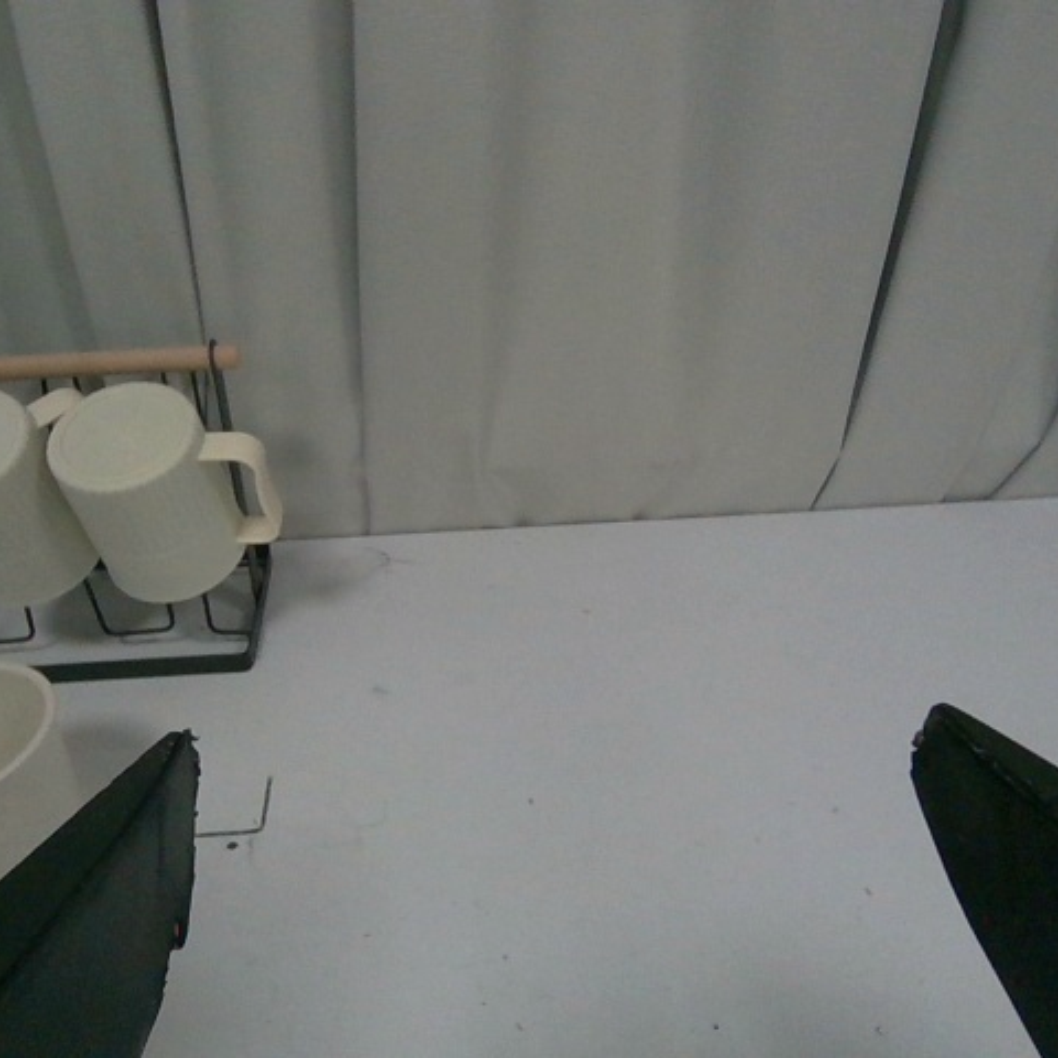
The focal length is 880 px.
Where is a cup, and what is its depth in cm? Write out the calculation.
Pixel: (135, 463)
Endpoints: (115, 386), (223, 576)
Size in the image = sqrt((223 - 115)**2 + (576 - 386)**2) = 219 px
Physical size ~ 11.5 cm
Distance = focal length * physical size / size in the image = 880 * 11.5 / 219 = 46.2 cm
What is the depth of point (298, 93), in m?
0.456
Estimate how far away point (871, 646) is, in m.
0.527
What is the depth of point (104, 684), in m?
0.512
